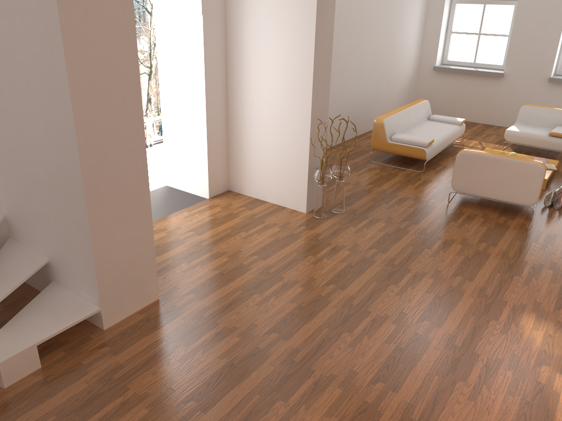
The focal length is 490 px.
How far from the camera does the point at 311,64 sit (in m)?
4.74

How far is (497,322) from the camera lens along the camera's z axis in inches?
142

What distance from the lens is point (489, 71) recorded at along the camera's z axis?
9242 mm

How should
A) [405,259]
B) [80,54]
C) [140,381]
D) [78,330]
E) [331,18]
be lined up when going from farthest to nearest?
[331,18]
[405,259]
[78,330]
[140,381]
[80,54]

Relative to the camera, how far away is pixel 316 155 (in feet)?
17.1

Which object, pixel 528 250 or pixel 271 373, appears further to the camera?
pixel 528 250

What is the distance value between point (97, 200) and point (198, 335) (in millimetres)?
1136

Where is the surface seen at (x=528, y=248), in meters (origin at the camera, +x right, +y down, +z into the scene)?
(2.40, 0.37, 4.71)

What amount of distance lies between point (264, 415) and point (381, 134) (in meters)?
4.94

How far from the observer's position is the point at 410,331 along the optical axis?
11.4 ft

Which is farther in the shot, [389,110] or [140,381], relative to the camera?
[389,110]

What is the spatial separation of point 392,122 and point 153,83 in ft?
11.7

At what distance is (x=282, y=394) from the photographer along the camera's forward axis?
2882mm

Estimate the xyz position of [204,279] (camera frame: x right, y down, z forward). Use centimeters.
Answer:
(-63, 57, 404)

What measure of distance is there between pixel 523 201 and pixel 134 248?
411 cm

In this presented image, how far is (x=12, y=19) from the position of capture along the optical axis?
2.85m

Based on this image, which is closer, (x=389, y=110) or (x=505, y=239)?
(x=505, y=239)

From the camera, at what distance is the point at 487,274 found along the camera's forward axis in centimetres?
423

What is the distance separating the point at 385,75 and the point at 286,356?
22.4 ft

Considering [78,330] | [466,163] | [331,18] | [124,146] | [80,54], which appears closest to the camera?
[80,54]

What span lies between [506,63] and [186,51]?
21.7ft

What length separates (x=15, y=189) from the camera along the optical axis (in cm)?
351

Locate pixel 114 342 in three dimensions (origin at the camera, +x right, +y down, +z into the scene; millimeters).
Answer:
(-1118, 889, 3278)
